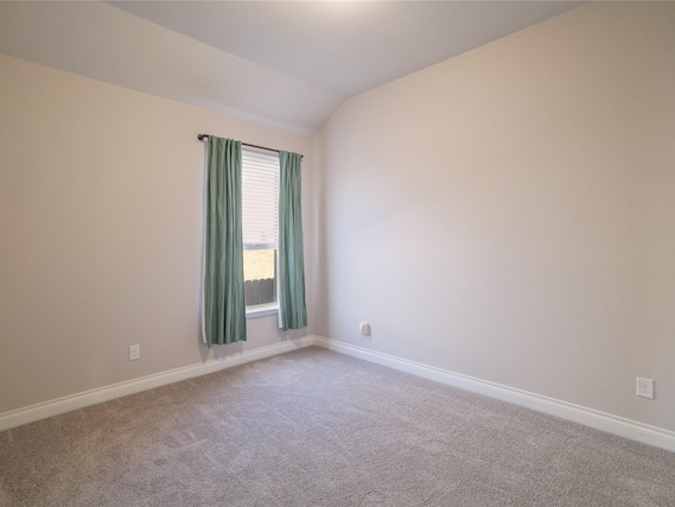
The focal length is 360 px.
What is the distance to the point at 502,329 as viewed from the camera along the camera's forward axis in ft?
9.37

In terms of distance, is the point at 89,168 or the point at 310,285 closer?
the point at 89,168

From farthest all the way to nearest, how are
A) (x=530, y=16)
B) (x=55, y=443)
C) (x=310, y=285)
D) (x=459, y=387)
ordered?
(x=310, y=285) > (x=459, y=387) > (x=530, y=16) > (x=55, y=443)

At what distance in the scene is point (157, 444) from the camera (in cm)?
217

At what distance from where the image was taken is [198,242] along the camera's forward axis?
330 cm

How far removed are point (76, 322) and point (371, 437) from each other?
2.28m

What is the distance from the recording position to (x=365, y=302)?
3.79 meters

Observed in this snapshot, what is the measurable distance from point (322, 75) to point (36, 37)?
7.00 feet

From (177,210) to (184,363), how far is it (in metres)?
1.38

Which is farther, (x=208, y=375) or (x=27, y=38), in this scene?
(x=208, y=375)

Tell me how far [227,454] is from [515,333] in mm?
2192

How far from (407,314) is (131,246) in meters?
2.49

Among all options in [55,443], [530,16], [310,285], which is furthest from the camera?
[310,285]

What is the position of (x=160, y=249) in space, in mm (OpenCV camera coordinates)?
(-1527, -31, 3063)

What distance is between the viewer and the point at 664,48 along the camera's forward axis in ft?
7.21

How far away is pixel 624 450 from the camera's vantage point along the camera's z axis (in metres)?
2.19

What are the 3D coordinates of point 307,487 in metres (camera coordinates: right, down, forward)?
(-0.15, 1.18, 1.82)

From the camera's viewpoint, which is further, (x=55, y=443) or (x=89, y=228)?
(x=89, y=228)

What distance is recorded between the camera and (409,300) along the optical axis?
3416 mm

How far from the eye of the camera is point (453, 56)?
10.0 ft

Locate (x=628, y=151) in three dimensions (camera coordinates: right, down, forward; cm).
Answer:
(181, -64, 232)

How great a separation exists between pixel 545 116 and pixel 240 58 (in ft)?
8.00

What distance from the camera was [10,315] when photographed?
235cm
